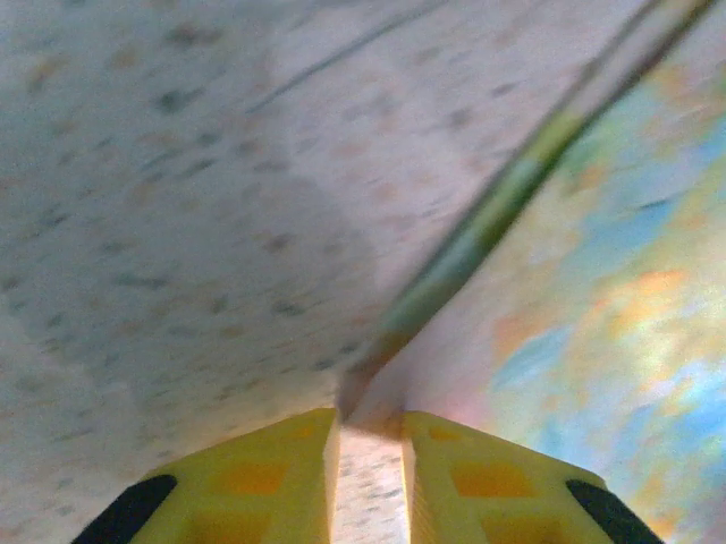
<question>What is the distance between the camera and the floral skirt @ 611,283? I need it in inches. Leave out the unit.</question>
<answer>4.4</answer>
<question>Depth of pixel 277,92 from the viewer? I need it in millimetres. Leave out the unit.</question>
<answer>62</answer>
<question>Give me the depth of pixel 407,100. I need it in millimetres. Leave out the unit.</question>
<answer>70</answer>
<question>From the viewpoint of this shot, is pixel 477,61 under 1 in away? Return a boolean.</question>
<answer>false</answer>
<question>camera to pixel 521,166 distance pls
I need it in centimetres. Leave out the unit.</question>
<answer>8.4</answer>
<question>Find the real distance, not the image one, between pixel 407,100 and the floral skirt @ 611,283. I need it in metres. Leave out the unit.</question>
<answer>0.076</answer>
